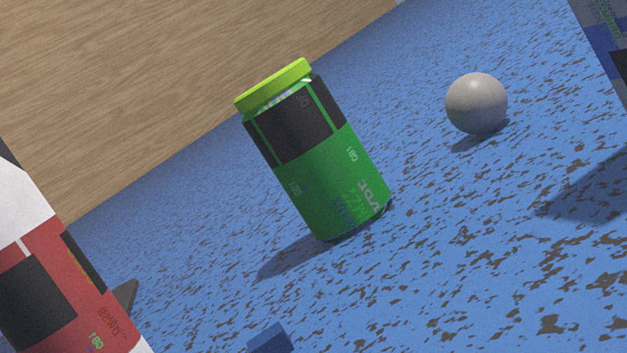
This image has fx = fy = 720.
Query: Distance between the jar at 313,152 and the ball at 476,103 please
Result: 0.155 m
Query: Distance between the spot at pixel 334,169 and the spot at pixel 622,217 please
Result: 0.272 m
Query: Distance between the spot at pixel 355,84 and the spot at pixel 54,324 please
Result: 1.405 m
